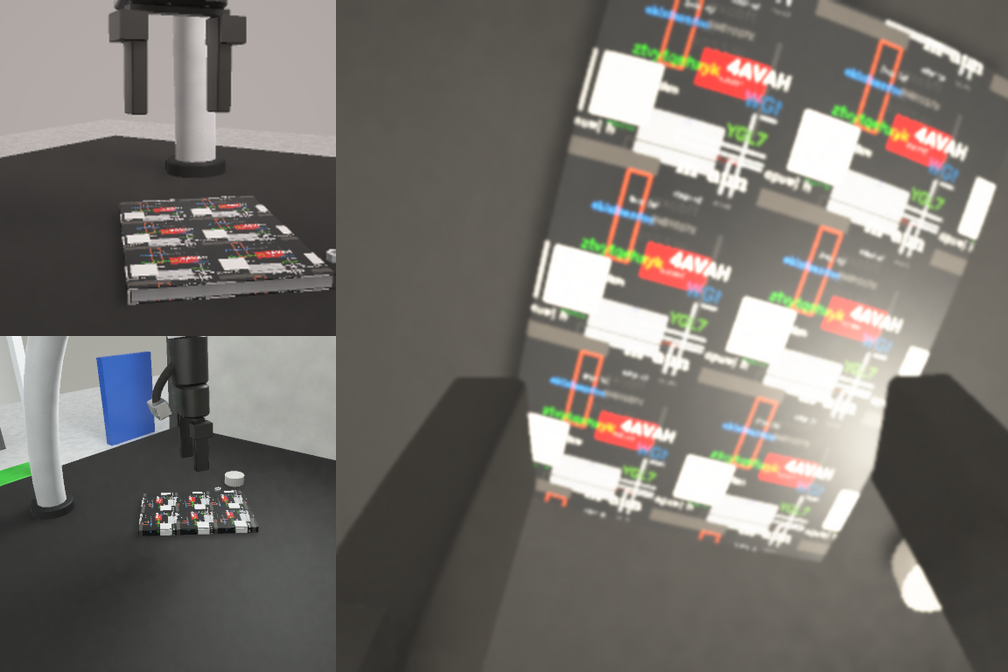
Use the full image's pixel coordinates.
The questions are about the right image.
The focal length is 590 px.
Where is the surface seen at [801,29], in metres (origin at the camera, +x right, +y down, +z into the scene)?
(0.043, -0.101, 0.174)

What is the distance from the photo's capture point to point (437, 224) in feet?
0.695

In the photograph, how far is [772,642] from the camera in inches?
11.63

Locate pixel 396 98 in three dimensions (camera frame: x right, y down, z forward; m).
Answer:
(-0.103, -0.090, 0.193)

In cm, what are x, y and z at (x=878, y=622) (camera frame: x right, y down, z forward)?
(11.6, 15.9, 29.0)

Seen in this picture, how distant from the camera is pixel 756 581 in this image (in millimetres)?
276

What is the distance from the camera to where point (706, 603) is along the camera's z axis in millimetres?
283

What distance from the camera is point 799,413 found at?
0.227 m

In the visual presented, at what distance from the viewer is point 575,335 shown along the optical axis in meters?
0.215

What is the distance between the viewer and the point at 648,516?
0.246 metres

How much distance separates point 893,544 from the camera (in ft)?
0.879

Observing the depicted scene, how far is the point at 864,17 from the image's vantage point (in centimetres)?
17.2
